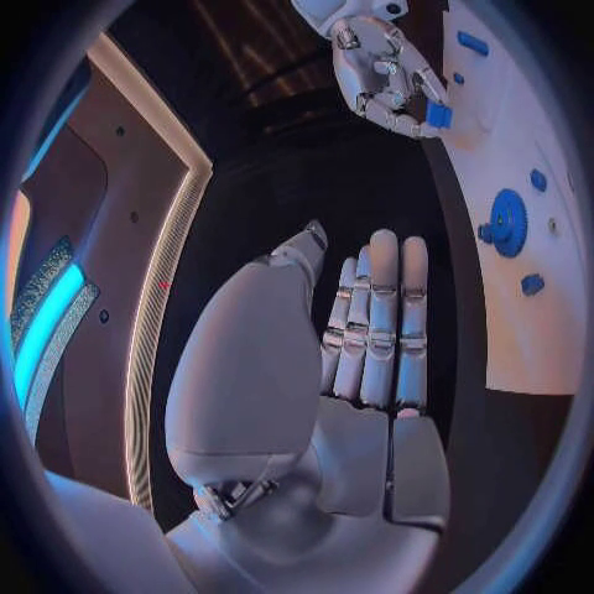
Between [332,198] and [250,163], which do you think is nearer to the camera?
[332,198]

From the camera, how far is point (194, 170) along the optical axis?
1147mm

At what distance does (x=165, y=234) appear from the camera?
94.5cm

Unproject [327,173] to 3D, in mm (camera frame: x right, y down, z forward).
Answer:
(145, -516, 784)

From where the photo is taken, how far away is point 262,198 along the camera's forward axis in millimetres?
893

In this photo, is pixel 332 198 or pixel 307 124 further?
pixel 307 124

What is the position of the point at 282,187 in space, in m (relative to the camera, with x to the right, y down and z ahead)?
(-0.095, -0.492, 0.865)

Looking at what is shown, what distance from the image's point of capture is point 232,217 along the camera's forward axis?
0.94 meters

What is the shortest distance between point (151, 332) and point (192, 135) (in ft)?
4.35

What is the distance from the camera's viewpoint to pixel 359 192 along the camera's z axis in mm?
680

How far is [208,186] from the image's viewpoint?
1.24m

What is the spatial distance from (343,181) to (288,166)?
0.39 meters

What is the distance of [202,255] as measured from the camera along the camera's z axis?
3.049 feet

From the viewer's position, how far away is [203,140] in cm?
111.0

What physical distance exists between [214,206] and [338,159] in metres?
0.89

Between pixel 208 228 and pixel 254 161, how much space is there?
53.1cm

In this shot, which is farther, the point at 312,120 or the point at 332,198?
the point at 312,120
